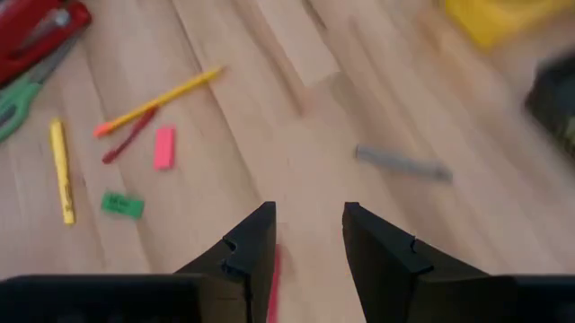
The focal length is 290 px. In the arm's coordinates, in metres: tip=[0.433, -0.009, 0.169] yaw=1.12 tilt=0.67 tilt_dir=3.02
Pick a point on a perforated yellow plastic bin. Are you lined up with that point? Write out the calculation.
Perforated yellow plastic bin: pixel (491, 19)
Spot straight below the gripper: (341, 231)
Error right in the picture ≈ 0.157 m
Error up in the picture ≈ 0.201 m
Picture right, in the arm's axes = (cos(yaw), sin(yaw)) = (cos(1.12), sin(1.12)) = (0.436, 0.900)
Picture up, in the arm's axes = (-sin(yaw), cos(yaw)) = (-0.900, 0.436)
Move = error right × picture right + error up × picture up = 0.157 × (0.436, 0.900) + 0.201 × (-0.900, 0.436) = (-0.112, 0.229) m
Target = tip + move = (0.433, -0.009) + (-0.112, 0.229) = (0.321, 0.220) m
Distance to move = √((-0.112)² + 0.229²) = 0.255 m
Lined up (within 0.02 m)? 0.255 ≥ 0.02, so no
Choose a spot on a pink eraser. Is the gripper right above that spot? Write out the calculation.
Pink eraser: pixel (166, 133)
Spot straight below the gripper: (341, 231)
Error right in the picture ≈ -0.186 m
Error up in the picture ≈ 0.108 m
Picture right, in the arm's axes = (cos(yaw), sin(yaw)) = (cos(1.12), sin(1.12)) = (0.436, 0.900)
Picture up, in the arm's axes = (-sin(yaw), cos(yaw)) = (-0.900, 0.436)
Move = error right × picture right + error up × picture up = -0.186 × (0.436, 0.900) + 0.108 × (-0.900, 0.436) = (-0.178, -0.120) m
Target = tip + move = (0.433, -0.009) + (-0.178, -0.120) = (0.255, -0.129) m
Distance to move = √((-0.178)² + (-0.120)²) = 0.215 m
Lined up (within 0.02 m)? 0.215 ≥ 0.02, so no
